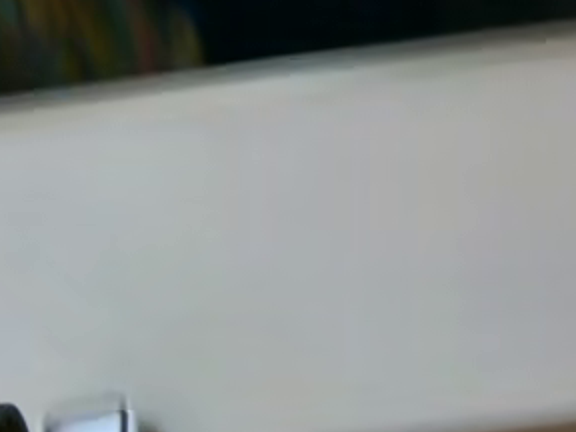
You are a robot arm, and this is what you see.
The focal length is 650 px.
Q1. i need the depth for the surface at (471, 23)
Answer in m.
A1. Roughly 0.584 metres.

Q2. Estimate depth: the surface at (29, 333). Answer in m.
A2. Approximately 0.645 metres.

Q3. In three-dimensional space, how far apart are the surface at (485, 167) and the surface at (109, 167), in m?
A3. Around 0.346 metres, point to point.

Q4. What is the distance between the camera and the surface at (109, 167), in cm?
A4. Around 61.8 centimetres.

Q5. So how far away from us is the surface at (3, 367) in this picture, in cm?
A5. 65.3 centimetres or so.

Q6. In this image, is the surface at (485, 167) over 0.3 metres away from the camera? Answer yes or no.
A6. yes

